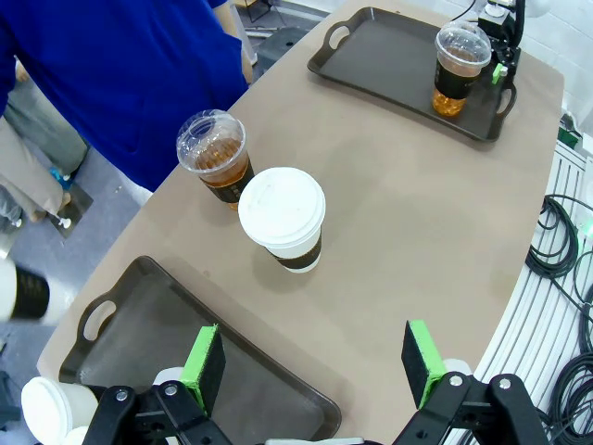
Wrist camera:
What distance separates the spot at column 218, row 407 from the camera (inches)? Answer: 16.3
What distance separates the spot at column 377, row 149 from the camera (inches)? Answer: 21.3
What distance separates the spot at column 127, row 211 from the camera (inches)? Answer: 63.7
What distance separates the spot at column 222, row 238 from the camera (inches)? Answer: 20.3
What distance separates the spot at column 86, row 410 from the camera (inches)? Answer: 12.1
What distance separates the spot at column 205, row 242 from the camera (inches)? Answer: 20.4
